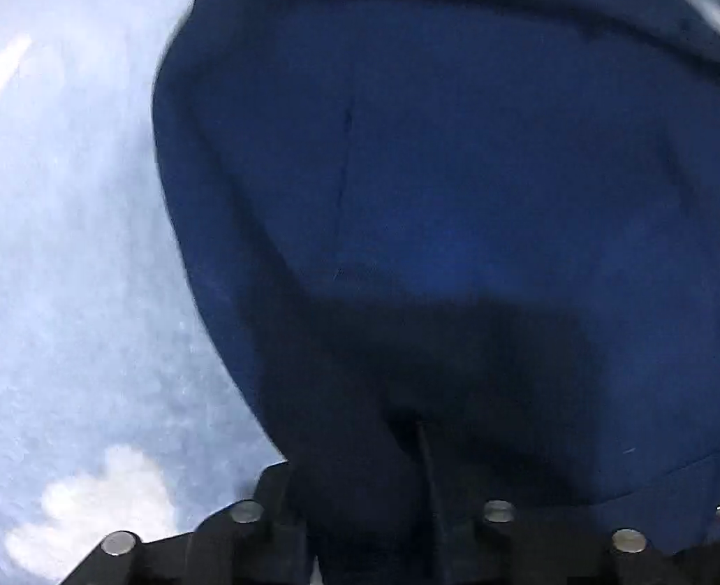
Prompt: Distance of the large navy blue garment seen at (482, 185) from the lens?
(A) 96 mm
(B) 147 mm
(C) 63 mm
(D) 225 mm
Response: B

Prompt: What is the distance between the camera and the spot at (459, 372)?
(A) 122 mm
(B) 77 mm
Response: A

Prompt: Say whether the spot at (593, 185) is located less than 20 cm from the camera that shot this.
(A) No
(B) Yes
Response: B

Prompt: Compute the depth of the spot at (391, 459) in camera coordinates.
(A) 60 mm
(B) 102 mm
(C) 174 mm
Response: B

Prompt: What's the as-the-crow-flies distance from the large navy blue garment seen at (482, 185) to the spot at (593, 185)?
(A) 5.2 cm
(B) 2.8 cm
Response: A

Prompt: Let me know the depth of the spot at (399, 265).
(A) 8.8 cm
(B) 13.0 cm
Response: B

